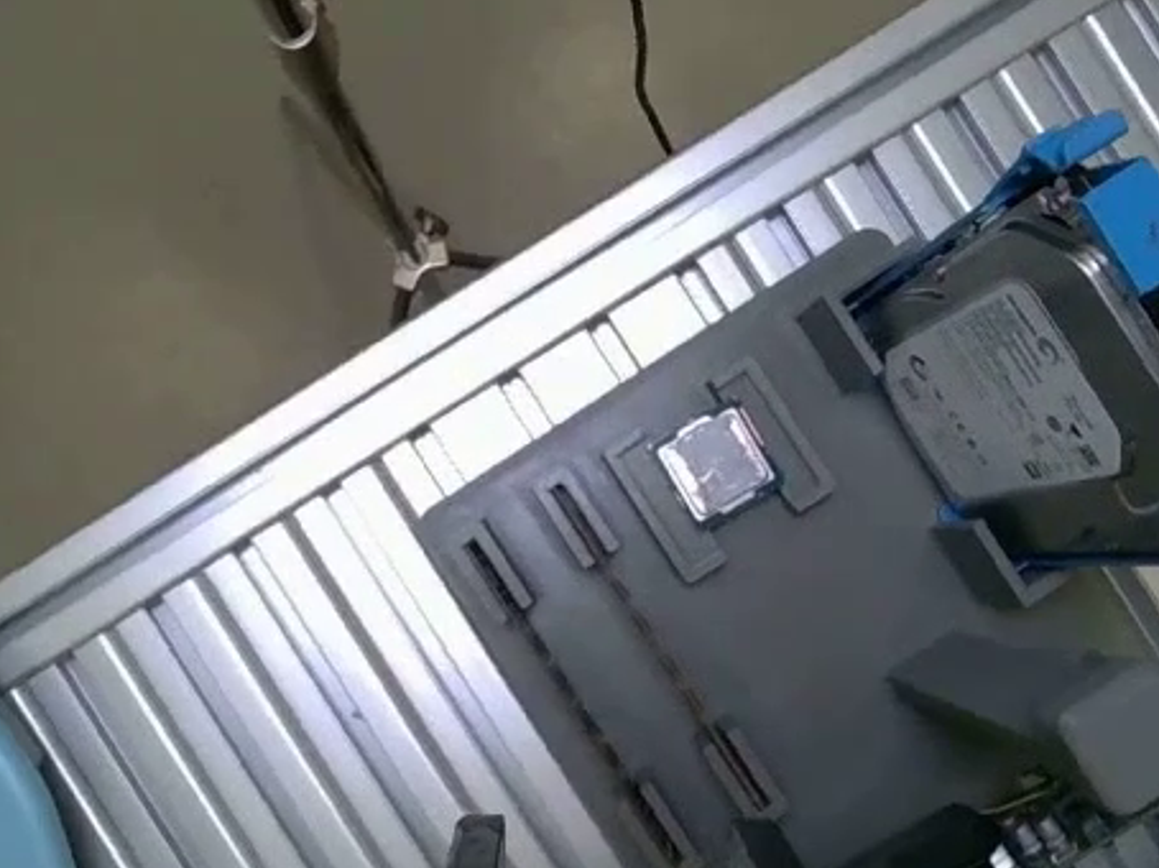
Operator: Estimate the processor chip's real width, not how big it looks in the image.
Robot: ~3.4 centimeters
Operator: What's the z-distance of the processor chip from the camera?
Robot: ~36.0 centimeters
